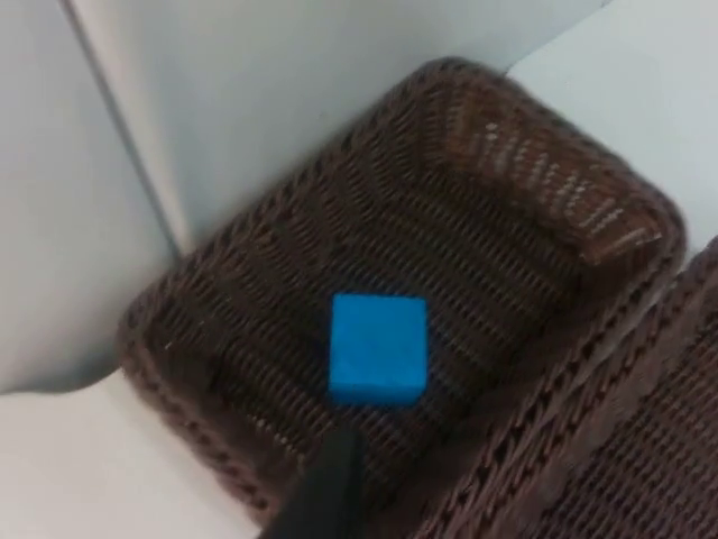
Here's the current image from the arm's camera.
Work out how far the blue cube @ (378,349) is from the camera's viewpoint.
About 35.2 centimeters.
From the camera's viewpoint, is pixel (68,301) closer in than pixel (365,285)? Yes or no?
yes
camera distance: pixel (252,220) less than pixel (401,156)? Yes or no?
yes
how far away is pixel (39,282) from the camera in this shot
Roughly 34.4 centimeters from the viewpoint.
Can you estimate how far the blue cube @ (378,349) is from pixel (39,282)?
roughly 17.2 centimeters
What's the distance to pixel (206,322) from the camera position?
Roughly 38.5 centimeters from the viewpoint.
